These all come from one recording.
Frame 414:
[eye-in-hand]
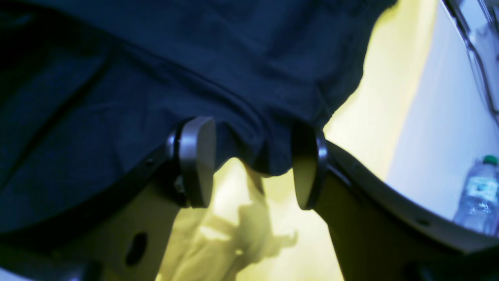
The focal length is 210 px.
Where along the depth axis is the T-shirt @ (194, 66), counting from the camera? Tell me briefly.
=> I'd say 6.2 in.
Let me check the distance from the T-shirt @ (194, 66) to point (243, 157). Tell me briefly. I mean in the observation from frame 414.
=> I'd say 3.2 in.
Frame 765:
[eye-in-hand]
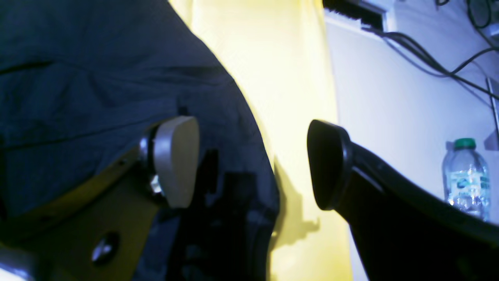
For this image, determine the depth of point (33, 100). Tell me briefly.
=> That's 7.2 in.
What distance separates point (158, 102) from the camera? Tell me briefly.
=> Estimated at 8.5 in.
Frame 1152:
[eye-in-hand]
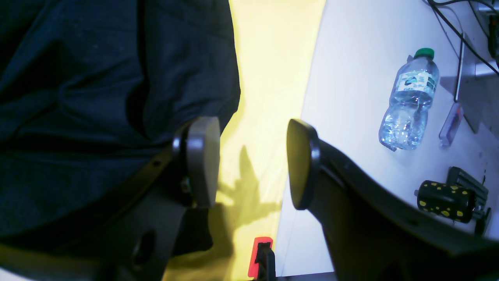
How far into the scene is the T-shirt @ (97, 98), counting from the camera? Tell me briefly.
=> Around 7.3 in.
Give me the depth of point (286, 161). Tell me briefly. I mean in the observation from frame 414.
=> Estimated at 7.6 in.
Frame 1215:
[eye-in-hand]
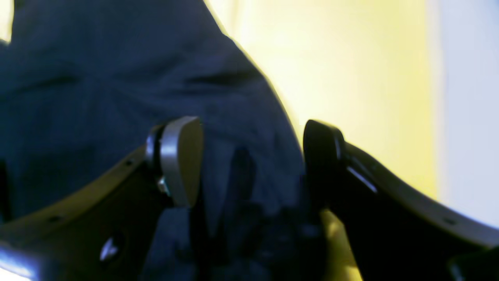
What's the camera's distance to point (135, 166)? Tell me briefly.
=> Point (135, 166) sits about 3.0 in away.
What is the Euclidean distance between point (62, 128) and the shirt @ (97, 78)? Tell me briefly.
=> Roughly 2.2 in in a straight line.
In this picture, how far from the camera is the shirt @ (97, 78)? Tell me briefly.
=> I'd estimate 7.9 in.
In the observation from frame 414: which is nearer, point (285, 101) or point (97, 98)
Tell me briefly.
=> Point (97, 98) sits closer.
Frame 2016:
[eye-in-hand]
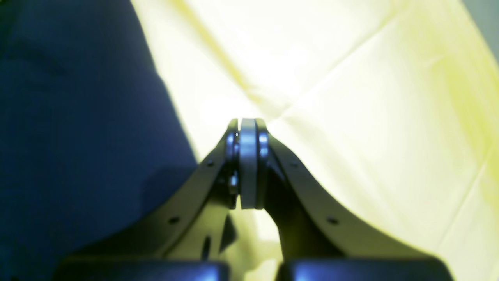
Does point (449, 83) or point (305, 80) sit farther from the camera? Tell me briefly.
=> My answer is point (449, 83).
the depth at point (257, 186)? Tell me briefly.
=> Depth: 3.7 in.
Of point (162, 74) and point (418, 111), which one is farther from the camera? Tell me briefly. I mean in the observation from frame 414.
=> My answer is point (418, 111).
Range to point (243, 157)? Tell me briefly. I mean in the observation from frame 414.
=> Looks like 7.2 in.
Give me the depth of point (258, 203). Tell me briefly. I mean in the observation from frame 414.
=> The depth is 7.6 in.
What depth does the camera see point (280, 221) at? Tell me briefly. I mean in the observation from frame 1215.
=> Roughly 7.0 in from the viewpoint.
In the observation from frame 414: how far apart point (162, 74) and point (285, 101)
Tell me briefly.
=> It comes to 4.0 in.
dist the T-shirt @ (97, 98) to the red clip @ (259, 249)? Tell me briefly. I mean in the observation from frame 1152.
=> Somewhere around 9.9 in.
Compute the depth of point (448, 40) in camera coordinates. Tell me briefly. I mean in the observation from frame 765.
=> It's 18.8 in away.
